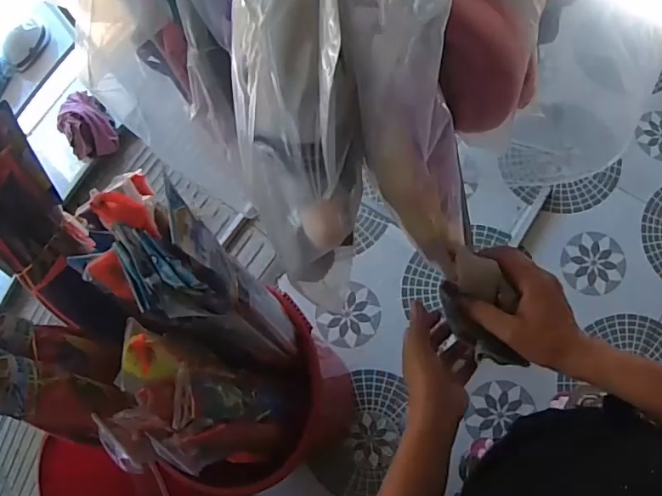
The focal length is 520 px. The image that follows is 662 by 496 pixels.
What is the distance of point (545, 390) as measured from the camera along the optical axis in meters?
1.216

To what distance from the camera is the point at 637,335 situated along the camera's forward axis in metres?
1.204

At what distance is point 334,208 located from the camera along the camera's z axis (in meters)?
0.425

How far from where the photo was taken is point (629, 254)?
127.5 centimetres

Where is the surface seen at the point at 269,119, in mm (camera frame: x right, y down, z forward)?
(-51, -99, 404)

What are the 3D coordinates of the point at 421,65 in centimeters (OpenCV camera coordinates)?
(5.2, -11.1, 30.1)

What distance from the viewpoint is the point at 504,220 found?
1400mm

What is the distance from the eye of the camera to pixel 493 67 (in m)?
0.452

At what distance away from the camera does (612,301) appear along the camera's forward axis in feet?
4.073

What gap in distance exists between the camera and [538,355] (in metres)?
0.423

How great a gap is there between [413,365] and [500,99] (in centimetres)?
28.6

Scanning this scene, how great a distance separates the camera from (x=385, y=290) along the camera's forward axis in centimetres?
146.1

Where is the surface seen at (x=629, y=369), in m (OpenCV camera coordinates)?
(0.240, 0.109, 0.375)
